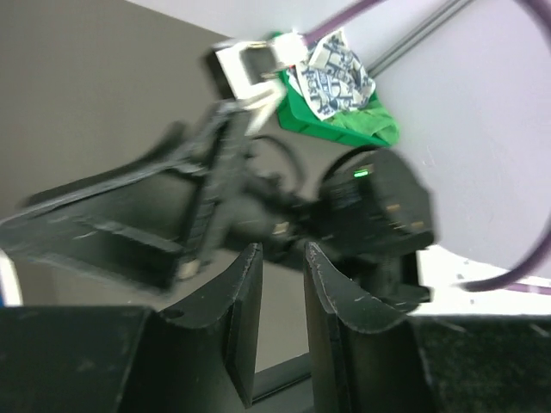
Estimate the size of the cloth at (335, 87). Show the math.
True span ≈ 19.7 cm
Endpoints: (311, 49), (350, 111)
Span in pixels = √((350 − 311)² + (111 − 49)²) = 73 px
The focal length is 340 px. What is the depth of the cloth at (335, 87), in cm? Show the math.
Distance from the camera = focal length × true span / span in pixels = 340 × 19.7 / 73 = 91.8 cm
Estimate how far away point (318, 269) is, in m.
0.107
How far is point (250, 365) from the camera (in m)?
0.095
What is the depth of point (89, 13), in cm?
57.6
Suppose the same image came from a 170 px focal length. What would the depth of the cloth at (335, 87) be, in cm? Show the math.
Distance from the camera = focal length × true span / span in pixels = 170 × 19.7 / 73 = 45.9 cm
